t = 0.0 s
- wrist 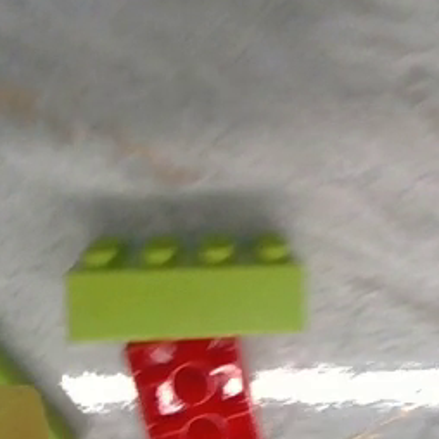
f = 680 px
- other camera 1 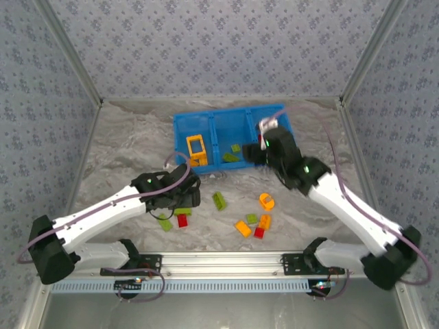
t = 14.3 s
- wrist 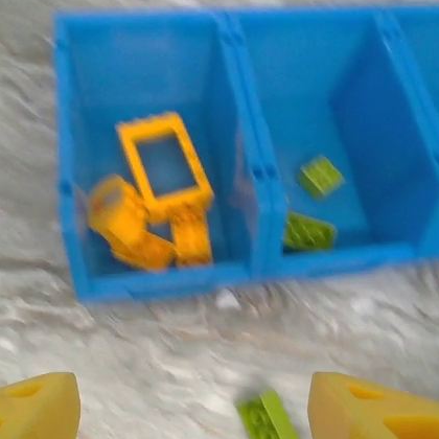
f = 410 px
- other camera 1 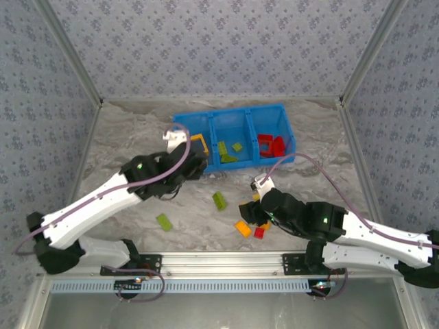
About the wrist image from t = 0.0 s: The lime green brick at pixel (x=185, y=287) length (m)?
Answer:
Physically, the lime green brick at pixel (x=185, y=287) is about 0.063 metres in length.
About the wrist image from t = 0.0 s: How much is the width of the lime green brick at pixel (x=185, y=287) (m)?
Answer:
Measured across, the lime green brick at pixel (x=185, y=287) comes to 0.027 metres.
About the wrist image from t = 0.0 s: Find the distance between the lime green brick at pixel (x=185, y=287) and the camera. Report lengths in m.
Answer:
The distance from the camera to the lime green brick at pixel (x=185, y=287) is 0.181 metres.
